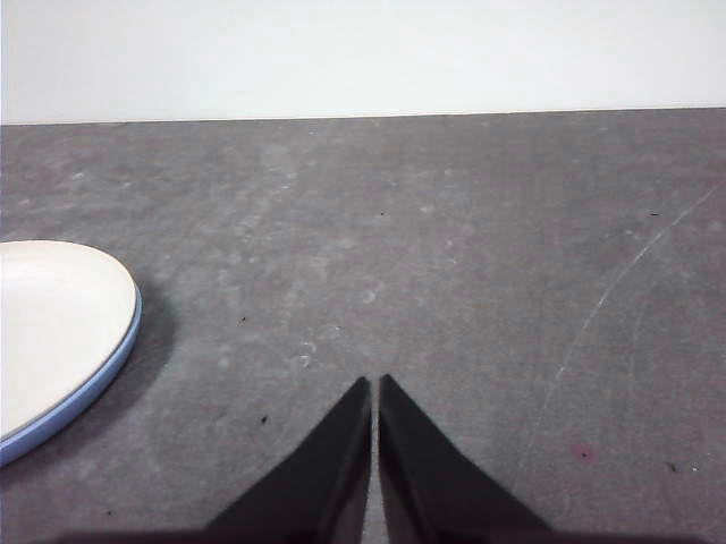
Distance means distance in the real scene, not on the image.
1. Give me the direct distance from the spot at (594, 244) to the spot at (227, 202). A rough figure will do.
Best guess: 34 cm.
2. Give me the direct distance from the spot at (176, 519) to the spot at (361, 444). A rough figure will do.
Best guess: 17 cm.
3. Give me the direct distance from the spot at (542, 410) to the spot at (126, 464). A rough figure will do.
Best guess: 21 cm.
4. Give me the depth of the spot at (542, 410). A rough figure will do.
26 cm.
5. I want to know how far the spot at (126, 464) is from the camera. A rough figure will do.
Approximately 25 cm.
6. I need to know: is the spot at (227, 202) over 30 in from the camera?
No
